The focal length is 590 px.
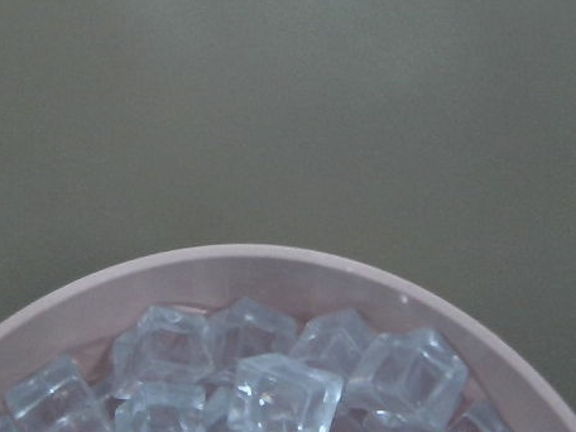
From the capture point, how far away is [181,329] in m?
0.175

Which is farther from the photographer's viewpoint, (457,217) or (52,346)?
(457,217)

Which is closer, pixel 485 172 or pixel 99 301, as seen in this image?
pixel 99 301

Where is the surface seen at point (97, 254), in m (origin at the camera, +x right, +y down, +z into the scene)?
(-0.083, 0.017, 0.262)

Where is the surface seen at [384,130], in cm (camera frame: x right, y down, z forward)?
(4.5, -4.0, 27.2)

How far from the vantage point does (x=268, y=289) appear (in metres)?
0.171

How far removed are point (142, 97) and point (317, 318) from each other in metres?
0.157

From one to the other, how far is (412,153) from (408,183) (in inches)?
0.59

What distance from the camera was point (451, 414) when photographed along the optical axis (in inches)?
6.51

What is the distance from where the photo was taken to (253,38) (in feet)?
0.947

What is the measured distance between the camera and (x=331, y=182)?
0.266 metres

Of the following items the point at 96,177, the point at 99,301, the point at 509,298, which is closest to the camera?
the point at 99,301

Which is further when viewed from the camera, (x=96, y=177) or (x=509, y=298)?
(x=96, y=177)

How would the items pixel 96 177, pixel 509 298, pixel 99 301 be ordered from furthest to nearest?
pixel 96 177, pixel 509 298, pixel 99 301

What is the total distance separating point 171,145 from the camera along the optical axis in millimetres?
275

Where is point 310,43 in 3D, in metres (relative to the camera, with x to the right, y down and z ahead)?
(0.011, -0.085, 0.287)

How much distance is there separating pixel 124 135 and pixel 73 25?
0.221 feet

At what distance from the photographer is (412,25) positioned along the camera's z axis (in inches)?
11.29

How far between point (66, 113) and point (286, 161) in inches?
4.23

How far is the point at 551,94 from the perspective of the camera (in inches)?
10.77

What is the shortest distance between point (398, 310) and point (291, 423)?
0.147 ft

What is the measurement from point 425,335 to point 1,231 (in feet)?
0.645

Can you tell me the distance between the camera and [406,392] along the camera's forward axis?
16.7cm
